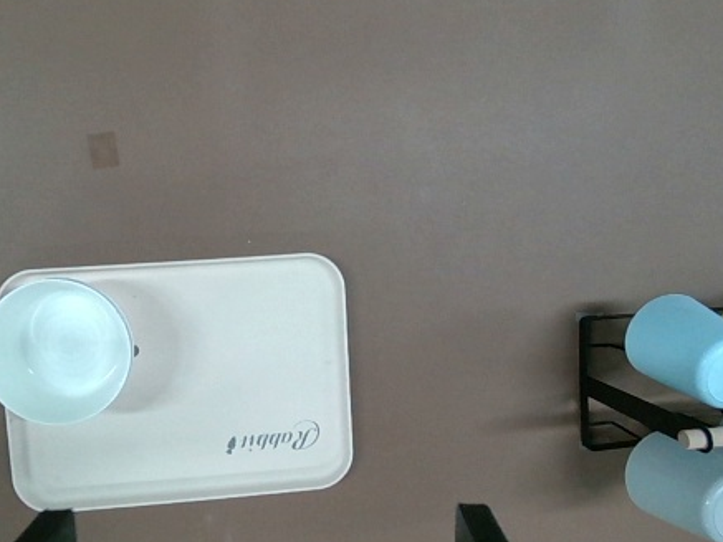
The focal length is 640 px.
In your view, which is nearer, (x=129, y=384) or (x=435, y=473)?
(x=129, y=384)

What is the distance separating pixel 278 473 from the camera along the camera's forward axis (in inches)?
23.37

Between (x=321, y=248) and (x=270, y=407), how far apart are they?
15.4 cm

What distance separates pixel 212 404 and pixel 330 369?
113mm

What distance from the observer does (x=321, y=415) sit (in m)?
0.597

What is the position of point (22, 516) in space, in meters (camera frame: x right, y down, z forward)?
(-0.309, 0.225, 0.557)

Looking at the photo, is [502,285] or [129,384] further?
[502,285]

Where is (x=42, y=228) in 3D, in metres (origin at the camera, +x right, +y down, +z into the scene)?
(-0.281, -0.037, 0.543)

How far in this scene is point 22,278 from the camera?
1.772 ft

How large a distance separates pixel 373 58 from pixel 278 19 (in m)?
0.091

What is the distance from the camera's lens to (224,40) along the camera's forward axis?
1.833ft

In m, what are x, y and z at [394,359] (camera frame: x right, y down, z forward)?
(0.030, 0.083, 0.608)

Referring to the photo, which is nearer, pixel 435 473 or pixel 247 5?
pixel 247 5

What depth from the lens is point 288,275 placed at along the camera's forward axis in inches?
22.94

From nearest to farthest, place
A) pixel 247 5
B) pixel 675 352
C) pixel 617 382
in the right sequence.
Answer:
pixel 675 352, pixel 247 5, pixel 617 382

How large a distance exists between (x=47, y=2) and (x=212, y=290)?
28.6cm

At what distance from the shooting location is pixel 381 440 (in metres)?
0.611

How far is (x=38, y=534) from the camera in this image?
129mm

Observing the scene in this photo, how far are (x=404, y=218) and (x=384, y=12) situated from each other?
18.7cm

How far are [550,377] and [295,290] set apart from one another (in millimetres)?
263

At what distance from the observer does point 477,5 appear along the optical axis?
59.6cm

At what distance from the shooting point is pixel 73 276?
0.549m

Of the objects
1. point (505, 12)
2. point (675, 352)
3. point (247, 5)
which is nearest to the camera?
point (675, 352)
